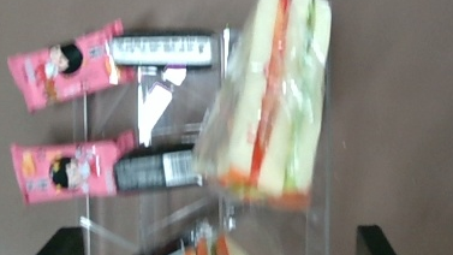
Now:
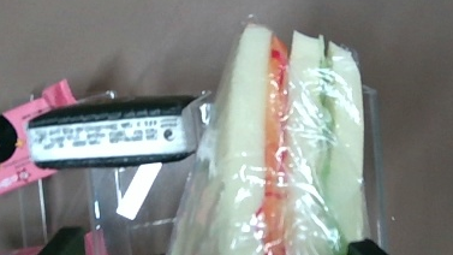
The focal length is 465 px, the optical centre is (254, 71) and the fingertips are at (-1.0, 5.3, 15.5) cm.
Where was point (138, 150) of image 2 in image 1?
[182, 58]
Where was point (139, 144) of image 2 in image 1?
[182, 54]
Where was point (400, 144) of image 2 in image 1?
[356, 90]
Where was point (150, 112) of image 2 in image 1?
[191, 33]
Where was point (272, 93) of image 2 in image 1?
[278, 19]
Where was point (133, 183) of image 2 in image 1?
[156, 101]
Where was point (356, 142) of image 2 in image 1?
[324, 50]
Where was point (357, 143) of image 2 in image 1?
[324, 51]
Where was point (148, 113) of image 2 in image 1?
[189, 33]
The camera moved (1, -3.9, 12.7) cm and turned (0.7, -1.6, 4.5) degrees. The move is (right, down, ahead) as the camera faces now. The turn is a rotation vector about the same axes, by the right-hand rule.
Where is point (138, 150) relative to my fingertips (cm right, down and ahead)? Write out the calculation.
Match in image 1: (182, 58)
Lens distortion: small
With the camera's turn undone = (182, 58) rotated by (-0.7, 1.6, -4.5) degrees = (195, 69)
Parallax in y = 69 - 150 = -81 px
Pixels from centre = 69 - 71 = -2 px
Depth = (focal length * move down - pixels from centre * move ahead) / parallax = (465 * (-3.9) - (-2) * 12.7) / (-81) = (-1813.5 - (-25.4)) / (-81) = -1788.1 / (-81) = 22.1 cm
Right of the camera = (x - centre x) * depth / focal length = (138 - 254) * 22.1 / 465 = -5.5 cm
Down from the camera = (y - centre y) * depth / focal length = (150 - 71) * 22.1 / 465 = 3.8 cm
From the fingertips = (right, down, depth) - fingertips = (-5.5, 3.8, 22.1) - (-1.0, 5.3, 15.5) = (-4.5, -1.5, 6.6) cm
Between the fingers? no
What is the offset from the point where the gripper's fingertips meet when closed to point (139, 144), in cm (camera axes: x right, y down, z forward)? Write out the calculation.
Match in image 1: (182, 54)
Lens distortion: small
With the camera's turn undone = (182, 54) rotated by (-0.7, 1.6, -4.5) degrees = (194, 65)
Parallax in y = 65 - 144 = -79 px
Pixels from centre = 65 - 71 = -6 px
Depth = (focal length * move down - pixels from centre * move ahead) / parallax = (465 * (-3.9) - (-6) * 12.7) / (-79) = (-1813.5 - (-76.2)) / (-79) = -1737.3 / (-79) = 22.0 cm
Right of the camera = (x - centre x) * depth / focal length = (139 - 254) * 22.0 / 465 = -5.4 cm
Down from the camera = (y - centre y) * depth / focal length = (144 - 71) * 22.0 / 465 = 3.5 cm
From the fingertips = (right, down, depth) - fingertips = (-5.4, 3.5, 22.0) - (-1.0, 5.3, 15.5) = (-4.4, -1.8, 6.5) cm
Between the fingers? no
